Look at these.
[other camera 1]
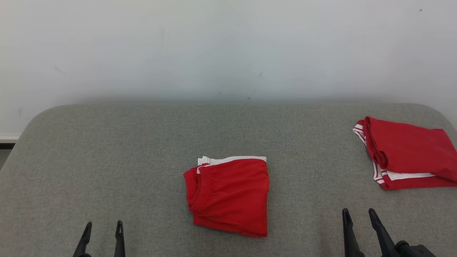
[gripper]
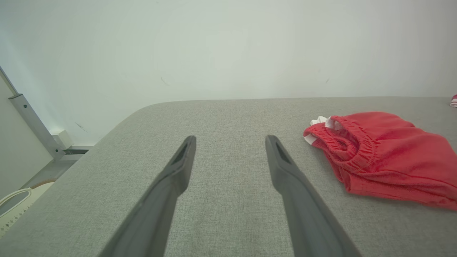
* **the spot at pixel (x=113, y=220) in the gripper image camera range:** 205 mm
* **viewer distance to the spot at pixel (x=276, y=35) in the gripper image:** 543 mm
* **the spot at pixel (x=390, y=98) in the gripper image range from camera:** 425 mm
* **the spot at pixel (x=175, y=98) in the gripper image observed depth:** 684 mm
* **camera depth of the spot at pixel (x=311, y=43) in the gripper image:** 544 mm
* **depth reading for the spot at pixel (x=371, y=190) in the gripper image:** 194 mm
